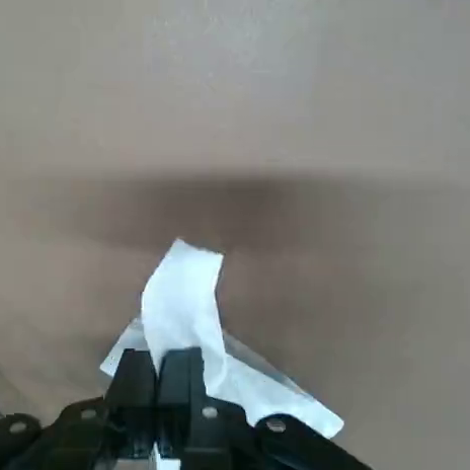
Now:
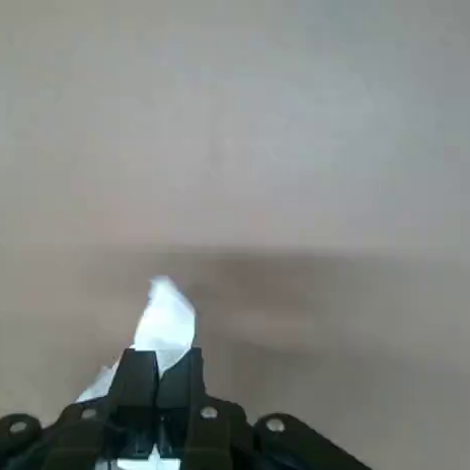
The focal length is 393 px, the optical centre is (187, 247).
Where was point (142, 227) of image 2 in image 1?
[219, 75]
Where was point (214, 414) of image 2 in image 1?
on the gripper
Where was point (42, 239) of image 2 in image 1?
[59, 102]
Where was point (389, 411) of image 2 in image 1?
out of view
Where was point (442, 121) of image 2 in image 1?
out of view
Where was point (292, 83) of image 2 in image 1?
out of view
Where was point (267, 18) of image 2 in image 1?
out of view
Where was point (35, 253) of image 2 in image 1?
[51, 125]
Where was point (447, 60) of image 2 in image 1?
out of view
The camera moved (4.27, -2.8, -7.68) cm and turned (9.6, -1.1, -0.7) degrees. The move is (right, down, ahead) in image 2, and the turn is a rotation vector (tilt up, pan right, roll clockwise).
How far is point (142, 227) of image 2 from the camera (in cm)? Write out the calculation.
In image 1: (219, 75)
Lens distortion: small
With the camera's turn undone = (219, 75) rotated by (-9.6, 1.1, 0.7) degrees = (226, 149)
Disparity in x = 226 - 142 = 84 px
Pixels from centre = 226 - 187 = 39 px
Depth = (focal length × move right - pixels from centre × move ahead) / disparity = (393 × 4.27 - 39 × (-7.68)) / 84 = (1678.11 - (-299.52)) / 84 = 1977.63 / 84 = 23.5 cm
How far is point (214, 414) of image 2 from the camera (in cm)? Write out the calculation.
In image 1: it moves with the camera, so can't triangulate
Estimated depth ≈ 10.2 cm
